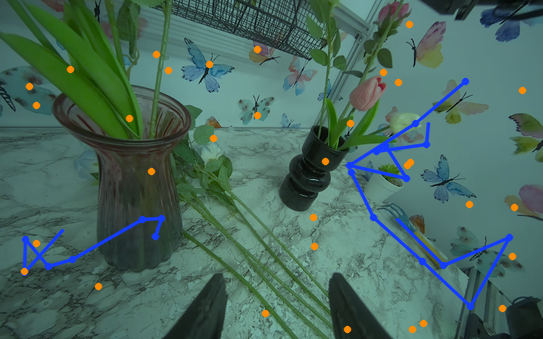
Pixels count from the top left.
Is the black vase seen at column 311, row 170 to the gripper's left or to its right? Right.
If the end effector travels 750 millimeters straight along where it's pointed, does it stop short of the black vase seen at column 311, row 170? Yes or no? No.
